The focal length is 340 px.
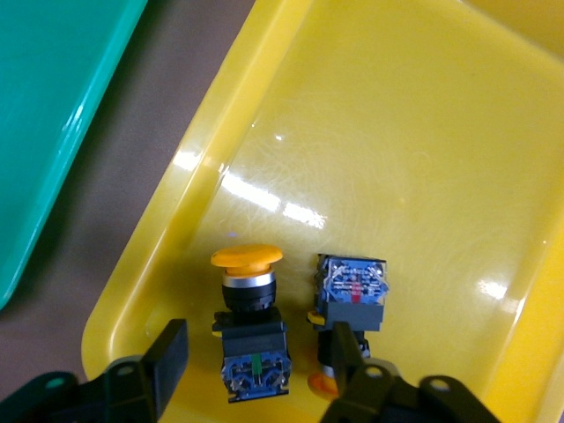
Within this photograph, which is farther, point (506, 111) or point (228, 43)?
point (506, 111)

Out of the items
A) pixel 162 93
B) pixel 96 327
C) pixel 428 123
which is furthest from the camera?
pixel 428 123

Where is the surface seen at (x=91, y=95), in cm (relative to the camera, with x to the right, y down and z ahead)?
(-9.9, -6.0, 17.3)

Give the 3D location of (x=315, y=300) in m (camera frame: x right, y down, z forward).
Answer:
(0.019, 0.052, 0.205)

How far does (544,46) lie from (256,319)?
0.860 feet

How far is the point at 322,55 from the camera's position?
0.213 meters

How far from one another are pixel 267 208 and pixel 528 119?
189 millimetres

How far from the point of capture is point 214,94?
0.177m

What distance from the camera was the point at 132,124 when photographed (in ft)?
0.650

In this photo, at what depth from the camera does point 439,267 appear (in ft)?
0.725

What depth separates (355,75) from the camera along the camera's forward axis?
21.6cm

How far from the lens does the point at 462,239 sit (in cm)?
22.3

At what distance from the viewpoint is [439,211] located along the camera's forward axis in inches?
8.72

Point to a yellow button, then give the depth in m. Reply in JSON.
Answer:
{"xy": [250, 339], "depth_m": 0.178}

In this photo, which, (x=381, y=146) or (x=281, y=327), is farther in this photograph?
(x=381, y=146)

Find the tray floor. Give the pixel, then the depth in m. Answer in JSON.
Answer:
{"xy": [424, 132], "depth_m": 0.221}

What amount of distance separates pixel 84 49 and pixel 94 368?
0.575 feet

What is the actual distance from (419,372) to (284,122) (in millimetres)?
181

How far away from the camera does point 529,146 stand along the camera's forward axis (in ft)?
0.758
